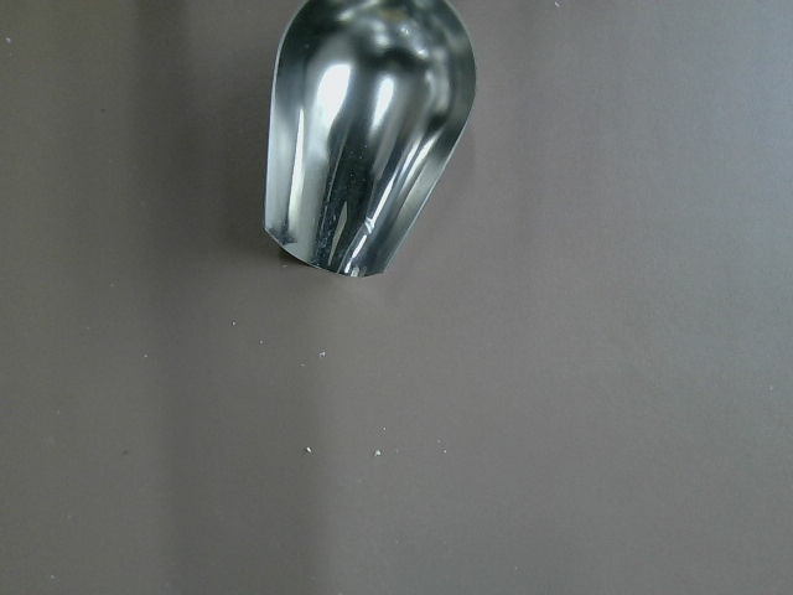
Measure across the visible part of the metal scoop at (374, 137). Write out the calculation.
Real span ≈ 9.3 cm
Opposite edges: (269, 131), (457, 142)
Span in pixels = √((457 − 269)² + (142 − 131)²) = 188 px
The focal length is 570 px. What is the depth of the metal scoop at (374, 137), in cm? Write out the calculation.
Depth = focal length × real span ÷ span in pixels = 570 × 9.3 ÷ 188 = 28.2 cm
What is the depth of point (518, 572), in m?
0.329
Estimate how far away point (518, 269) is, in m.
0.317
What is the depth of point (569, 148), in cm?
31.2
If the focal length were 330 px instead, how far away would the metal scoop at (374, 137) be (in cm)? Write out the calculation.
Depth = focal length × real span ÷ span in pixels = 330 × 9.3 ÷ 188 = 16.3 cm
